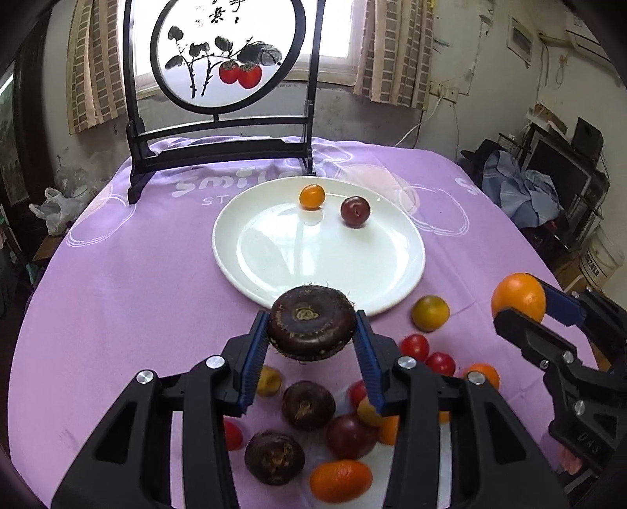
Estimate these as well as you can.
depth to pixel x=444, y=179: 18.6 inches
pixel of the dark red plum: x=354, y=212
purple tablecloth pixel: x=117, y=293
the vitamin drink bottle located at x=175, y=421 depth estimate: Can't see any vitamin drink bottle
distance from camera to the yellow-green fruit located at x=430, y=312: 8.6 inches
